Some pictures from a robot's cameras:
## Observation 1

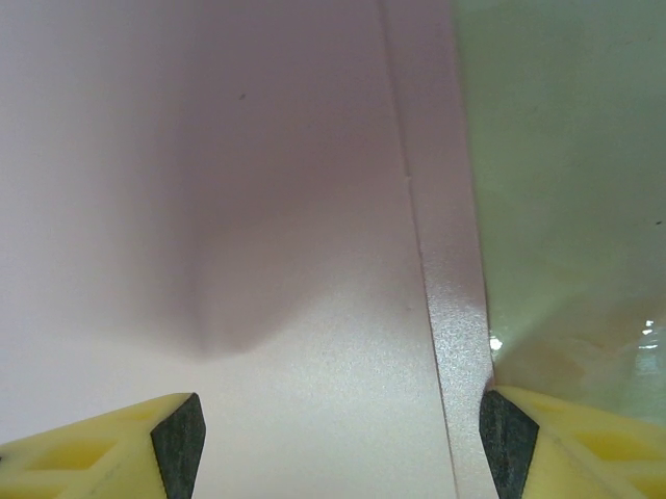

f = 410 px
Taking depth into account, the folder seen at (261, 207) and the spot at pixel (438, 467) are 8.0 cm apart.
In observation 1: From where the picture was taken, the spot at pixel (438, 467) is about 10.4 cm away.
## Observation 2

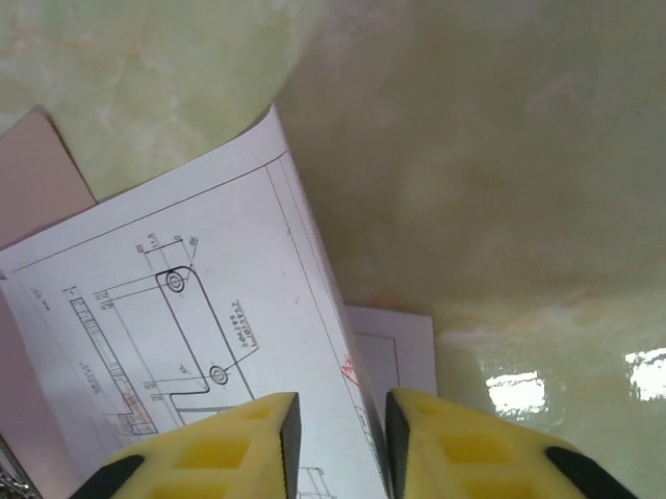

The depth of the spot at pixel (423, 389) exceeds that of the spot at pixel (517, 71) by 3.7 cm.
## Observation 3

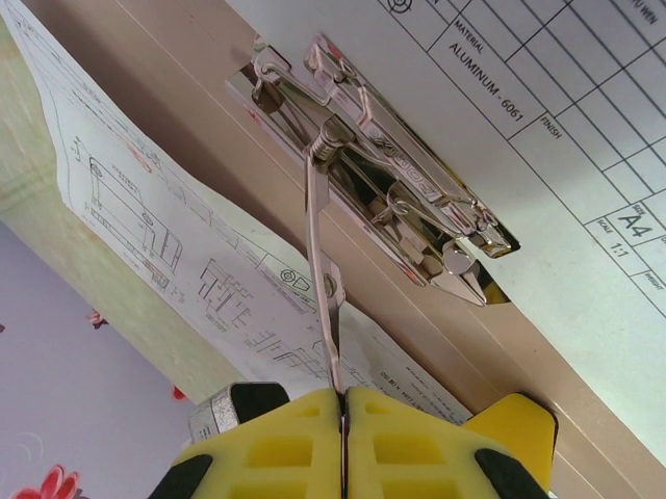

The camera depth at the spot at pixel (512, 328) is 12.0 cm.
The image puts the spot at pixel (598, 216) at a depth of 8.4 cm.
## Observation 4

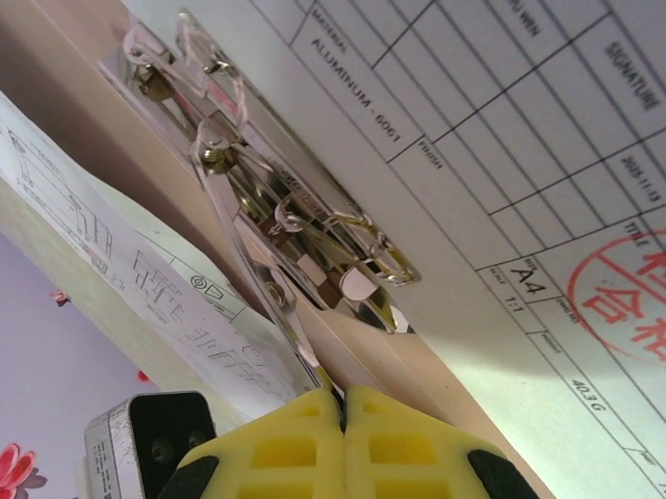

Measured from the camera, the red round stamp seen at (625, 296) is 6.1 cm away.
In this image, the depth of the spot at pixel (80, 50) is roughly 11.3 cm.
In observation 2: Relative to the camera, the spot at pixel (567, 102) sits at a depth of 8.3 cm.
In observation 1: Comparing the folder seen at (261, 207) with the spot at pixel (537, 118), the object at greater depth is the folder seen at (261, 207).
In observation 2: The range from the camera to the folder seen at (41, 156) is 15.5 cm.
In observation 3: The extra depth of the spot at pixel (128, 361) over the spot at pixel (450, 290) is 51.7 cm.
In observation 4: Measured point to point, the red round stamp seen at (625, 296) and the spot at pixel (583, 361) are 1.9 cm apart.
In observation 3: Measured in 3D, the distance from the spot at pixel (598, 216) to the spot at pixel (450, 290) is 4.7 cm.
